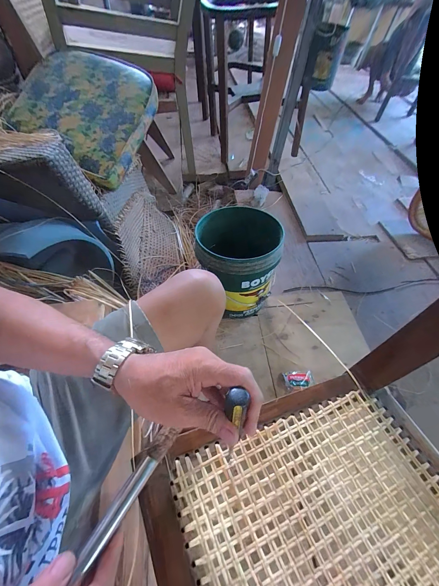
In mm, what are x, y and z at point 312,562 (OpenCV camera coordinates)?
(107, 310, 284)

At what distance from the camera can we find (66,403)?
1.197 ft

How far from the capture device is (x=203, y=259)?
29.64 inches

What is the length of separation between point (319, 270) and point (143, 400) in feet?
3.54

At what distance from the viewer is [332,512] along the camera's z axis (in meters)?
0.31

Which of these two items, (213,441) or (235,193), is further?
(235,193)

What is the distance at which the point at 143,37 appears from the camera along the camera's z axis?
941mm

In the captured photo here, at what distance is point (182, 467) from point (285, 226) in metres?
1.20

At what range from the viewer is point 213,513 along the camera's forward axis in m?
0.30

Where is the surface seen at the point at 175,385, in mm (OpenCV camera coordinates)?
(-41, 86, 229)

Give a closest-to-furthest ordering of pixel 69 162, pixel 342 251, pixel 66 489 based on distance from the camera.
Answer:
pixel 66 489 < pixel 69 162 < pixel 342 251

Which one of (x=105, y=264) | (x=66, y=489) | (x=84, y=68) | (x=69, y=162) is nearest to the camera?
(x=66, y=489)

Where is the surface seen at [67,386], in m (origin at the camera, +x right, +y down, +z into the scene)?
(-0.223, 0.138, 0.364)

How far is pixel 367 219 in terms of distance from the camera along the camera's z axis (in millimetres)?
1395

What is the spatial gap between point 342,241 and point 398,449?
3.532ft

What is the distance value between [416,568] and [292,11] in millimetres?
1584

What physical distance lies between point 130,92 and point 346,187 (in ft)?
4.41

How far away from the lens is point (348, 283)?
1102mm

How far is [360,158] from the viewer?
1.84m

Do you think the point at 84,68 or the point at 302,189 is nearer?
the point at 84,68

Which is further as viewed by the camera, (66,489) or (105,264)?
(105,264)

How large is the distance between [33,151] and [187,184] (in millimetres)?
1079

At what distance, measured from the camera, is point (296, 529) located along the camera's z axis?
30.1 cm
